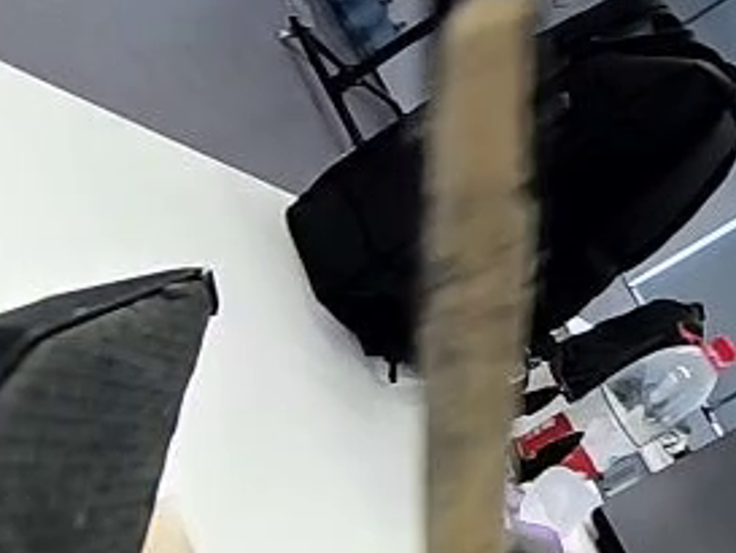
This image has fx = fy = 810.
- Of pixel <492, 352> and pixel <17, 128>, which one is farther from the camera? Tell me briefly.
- pixel <17, 128>
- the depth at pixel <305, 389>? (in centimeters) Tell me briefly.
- 65.2 cm.
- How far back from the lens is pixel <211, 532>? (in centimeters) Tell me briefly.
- It's about 46.0 cm away.
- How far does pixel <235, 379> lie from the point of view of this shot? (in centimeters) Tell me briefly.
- 56.8 cm or so.
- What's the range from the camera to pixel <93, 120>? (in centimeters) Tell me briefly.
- Close to 60.0 cm.
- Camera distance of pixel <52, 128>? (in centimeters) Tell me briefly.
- Maybe 55.1 cm.
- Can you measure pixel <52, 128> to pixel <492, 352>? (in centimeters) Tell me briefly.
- roughly 49.6 cm
